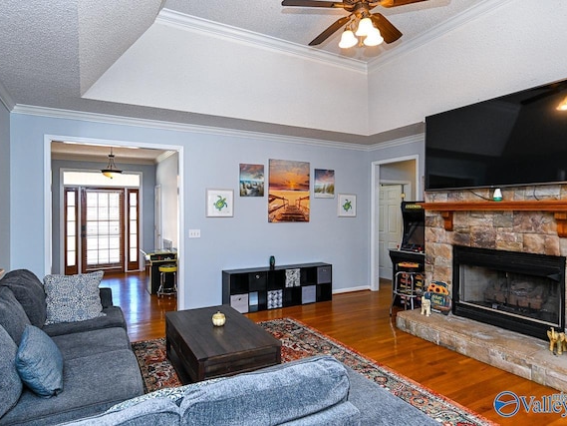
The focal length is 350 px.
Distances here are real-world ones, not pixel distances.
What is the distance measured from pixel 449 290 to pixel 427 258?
20.0 inches

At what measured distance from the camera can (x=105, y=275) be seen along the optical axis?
792 cm

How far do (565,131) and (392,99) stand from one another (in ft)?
7.70

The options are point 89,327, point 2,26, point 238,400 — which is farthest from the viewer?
point 89,327

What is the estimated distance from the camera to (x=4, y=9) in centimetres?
201

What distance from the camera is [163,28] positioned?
400 centimetres

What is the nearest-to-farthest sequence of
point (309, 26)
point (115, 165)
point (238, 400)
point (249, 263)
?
point (238, 400)
point (309, 26)
point (249, 263)
point (115, 165)

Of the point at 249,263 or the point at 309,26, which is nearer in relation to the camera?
the point at 309,26

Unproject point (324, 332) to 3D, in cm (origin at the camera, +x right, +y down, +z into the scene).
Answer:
(48, 141, 417)

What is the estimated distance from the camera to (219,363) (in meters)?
2.41

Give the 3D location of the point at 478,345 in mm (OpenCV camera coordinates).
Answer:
(1834, 1247, 3387)

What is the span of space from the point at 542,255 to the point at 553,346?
815 millimetres

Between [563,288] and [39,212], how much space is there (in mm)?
5568

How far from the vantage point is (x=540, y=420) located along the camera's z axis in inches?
97.6

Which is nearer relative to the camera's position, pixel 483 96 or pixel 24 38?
pixel 24 38

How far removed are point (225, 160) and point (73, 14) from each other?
3.13 metres

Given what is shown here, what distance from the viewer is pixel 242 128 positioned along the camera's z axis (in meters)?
5.08

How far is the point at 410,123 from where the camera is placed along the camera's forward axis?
488 centimetres

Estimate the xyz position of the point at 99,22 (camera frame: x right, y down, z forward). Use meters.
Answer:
(-1.29, -1.33, 2.43)

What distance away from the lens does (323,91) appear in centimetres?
520

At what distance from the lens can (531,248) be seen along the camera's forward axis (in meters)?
3.53

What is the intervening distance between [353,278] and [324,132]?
2.67 m
